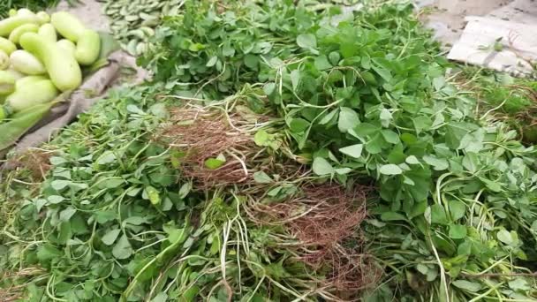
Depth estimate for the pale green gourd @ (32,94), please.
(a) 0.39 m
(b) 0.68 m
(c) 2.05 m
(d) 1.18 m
c
